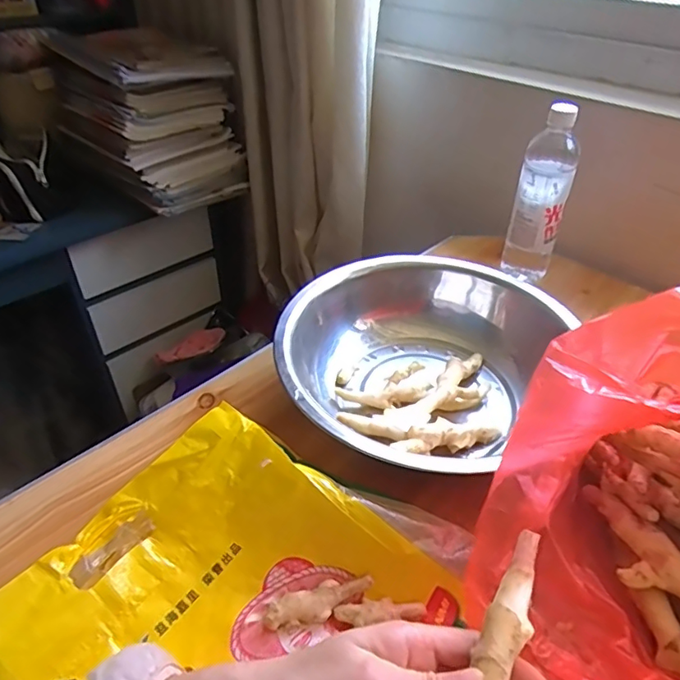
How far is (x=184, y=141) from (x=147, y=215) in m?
0.165

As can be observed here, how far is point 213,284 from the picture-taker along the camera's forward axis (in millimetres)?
1200

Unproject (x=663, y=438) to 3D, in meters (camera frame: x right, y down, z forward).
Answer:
(0.223, 0.068, 0.366)

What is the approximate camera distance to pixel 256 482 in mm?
414

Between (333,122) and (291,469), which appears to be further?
(333,122)

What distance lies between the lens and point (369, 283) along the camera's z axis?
1.957 feet

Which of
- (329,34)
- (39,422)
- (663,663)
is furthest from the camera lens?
(39,422)

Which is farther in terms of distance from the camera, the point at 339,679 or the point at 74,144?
the point at 74,144

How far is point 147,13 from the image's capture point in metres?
1.056

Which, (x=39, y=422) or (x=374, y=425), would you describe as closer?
(x=374, y=425)

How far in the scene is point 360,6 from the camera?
75.7 centimetres

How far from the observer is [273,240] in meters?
1.102

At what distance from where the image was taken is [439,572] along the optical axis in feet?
1.287

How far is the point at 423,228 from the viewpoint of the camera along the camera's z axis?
1.000 m

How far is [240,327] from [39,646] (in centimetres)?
94.0

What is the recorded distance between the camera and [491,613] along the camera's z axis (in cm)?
29.7

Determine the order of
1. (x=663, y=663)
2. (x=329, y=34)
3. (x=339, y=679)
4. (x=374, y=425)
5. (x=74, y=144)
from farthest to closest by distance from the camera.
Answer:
(x=74, y=144), (x=329, y=34), (x=374, y=425), (x=663, y=663), (x=339, y=679)

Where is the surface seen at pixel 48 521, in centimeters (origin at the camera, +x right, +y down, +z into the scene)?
(-24.5, 15.2, 44.6)

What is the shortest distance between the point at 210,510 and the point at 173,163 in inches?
27.96

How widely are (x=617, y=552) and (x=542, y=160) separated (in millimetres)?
443

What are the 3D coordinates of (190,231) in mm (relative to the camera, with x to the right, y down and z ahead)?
(-308, -224, 1090)

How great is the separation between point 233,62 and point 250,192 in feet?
0.762

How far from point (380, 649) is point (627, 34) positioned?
0.832 meters
